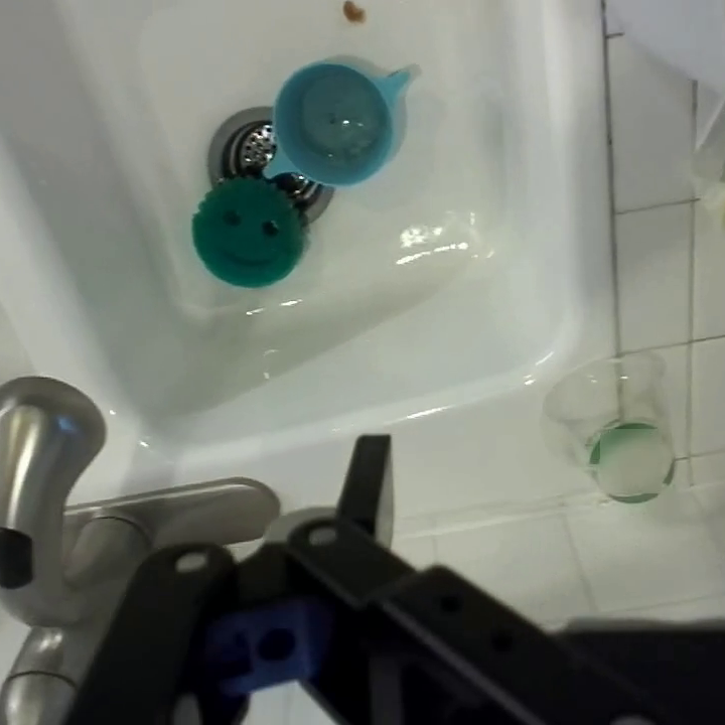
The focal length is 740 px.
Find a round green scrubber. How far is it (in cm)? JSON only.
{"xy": [249, 230], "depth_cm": 66.5}
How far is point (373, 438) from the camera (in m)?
0.153
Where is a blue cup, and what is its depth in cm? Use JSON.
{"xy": [338, 102], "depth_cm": 63.0}
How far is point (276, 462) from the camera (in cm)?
58.9
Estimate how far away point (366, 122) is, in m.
0.633
